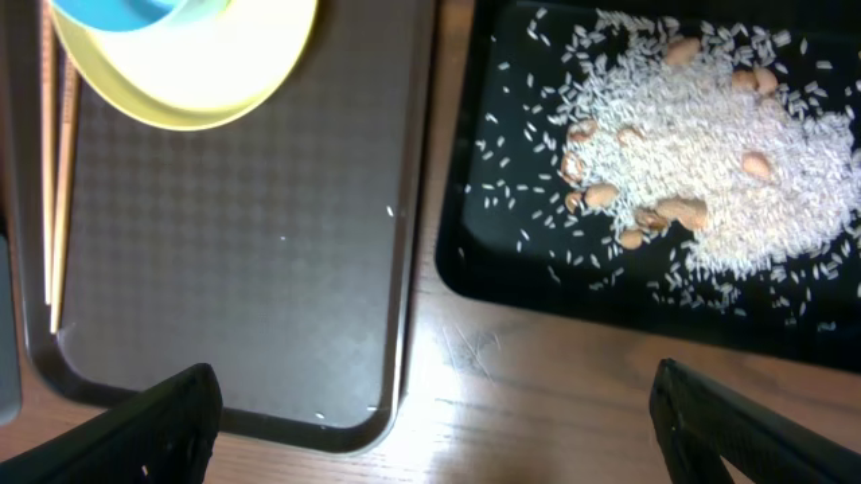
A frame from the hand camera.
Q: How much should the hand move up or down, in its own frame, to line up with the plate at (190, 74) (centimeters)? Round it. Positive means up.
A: +5
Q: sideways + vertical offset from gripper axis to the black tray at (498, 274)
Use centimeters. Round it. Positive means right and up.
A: +5, -7
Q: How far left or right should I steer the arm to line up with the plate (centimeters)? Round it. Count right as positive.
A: -16
